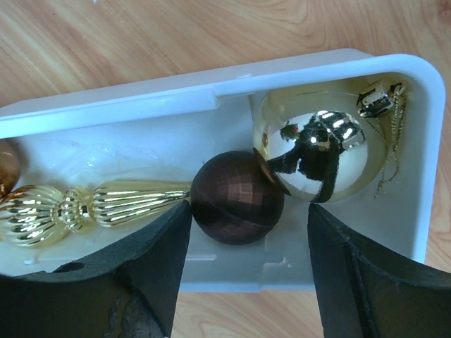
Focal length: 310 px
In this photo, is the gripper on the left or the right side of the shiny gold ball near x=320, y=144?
left
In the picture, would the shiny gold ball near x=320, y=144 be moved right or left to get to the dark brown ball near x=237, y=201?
left
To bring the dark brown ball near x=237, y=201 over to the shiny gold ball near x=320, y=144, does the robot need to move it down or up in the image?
up
